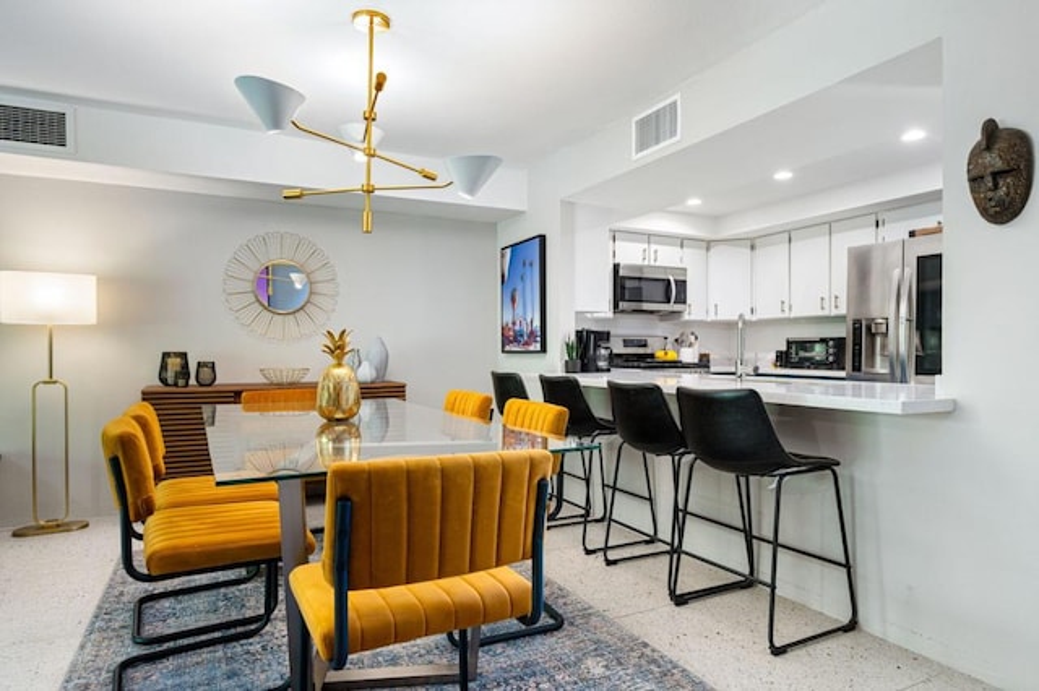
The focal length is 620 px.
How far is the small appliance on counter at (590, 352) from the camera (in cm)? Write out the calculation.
Opposite edges: (592, 329), (592, 371)
Real span ≈ 31.3 cm
Apparent span = 371 − 329 = 42 px
Distance from the camera = focal length × real span / apparent span = 620 × 31.3 / 42 = 462.0 cm
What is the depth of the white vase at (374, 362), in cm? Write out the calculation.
Opposite edges: (376, 336), (374, 382)
Real span ≈ 34.6 cm
Apparent span = √((376 − 374)² + (382 − 336)²) = 46 px
Distance from the camera = focal length × real span / apparent span = 620 × 34.6 / 46 = 466.3 cm
